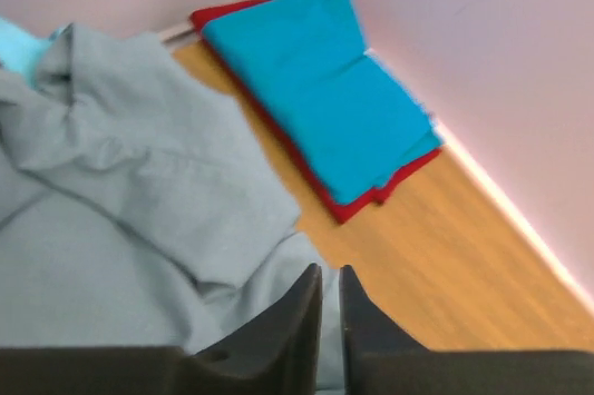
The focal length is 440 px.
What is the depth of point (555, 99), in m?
0.559
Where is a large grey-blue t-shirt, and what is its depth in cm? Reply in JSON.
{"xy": [110, 194], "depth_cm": 24.3}
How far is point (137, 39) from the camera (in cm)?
25.5
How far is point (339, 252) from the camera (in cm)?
42.8
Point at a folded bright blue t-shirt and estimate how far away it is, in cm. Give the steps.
Pixel: (322, 94)
Edges: (269, 1), (382, 185)
Size in pixels = sqrt((382 - 269)^2 + (185 - 1)^2) = 216 px
Real size: about 23.1 cm
Depth = focal length * real size / size in pixels = 440 * 23.1 / 216 = 47.1 cm
